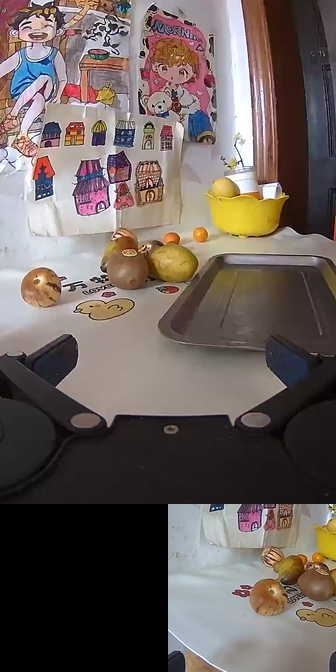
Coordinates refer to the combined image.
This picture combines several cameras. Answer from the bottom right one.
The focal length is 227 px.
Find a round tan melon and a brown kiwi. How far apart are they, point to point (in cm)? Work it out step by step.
Round tan melon: pixel (268, 597), depth: about 28.2 cm
Brown kiwi: pixel (316, 585), depth: about 36.2 cm
Gap across the image: about 8.6 cm
Depth gap = 36.2 - 28.2 = 8.0 cm
Straight-line distance = sqrt(gap across the image^2 + depth gap^2) = sqrt(8.6^2 + 8.0^2) = 11.7 cm
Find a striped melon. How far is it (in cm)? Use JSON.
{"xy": [272, 556], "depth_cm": 51.8}
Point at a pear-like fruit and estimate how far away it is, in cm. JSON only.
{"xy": [292, 569], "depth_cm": 41.8}
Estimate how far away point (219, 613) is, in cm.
29.2
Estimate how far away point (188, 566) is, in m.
0.429
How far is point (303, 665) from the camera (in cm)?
21.5
